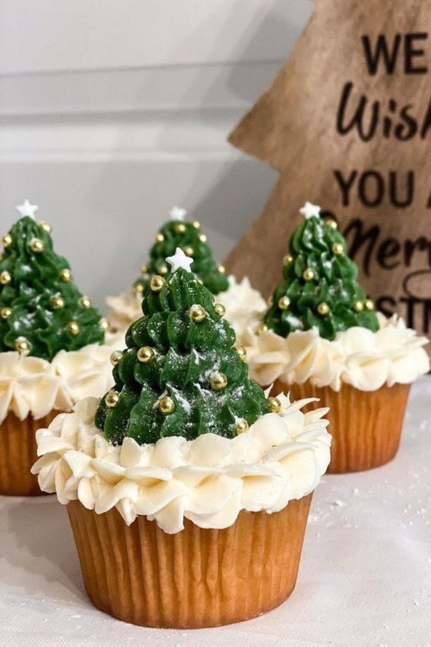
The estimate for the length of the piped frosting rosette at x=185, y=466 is 8 cm.
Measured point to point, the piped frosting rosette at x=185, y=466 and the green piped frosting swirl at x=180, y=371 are 3 cm apart.
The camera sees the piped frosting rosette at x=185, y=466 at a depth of 35 cm.
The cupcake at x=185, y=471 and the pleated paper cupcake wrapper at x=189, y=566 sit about 3 cm from each other.
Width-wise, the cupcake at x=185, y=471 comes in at 8 cm.
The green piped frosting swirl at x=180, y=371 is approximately 4 cm in width.
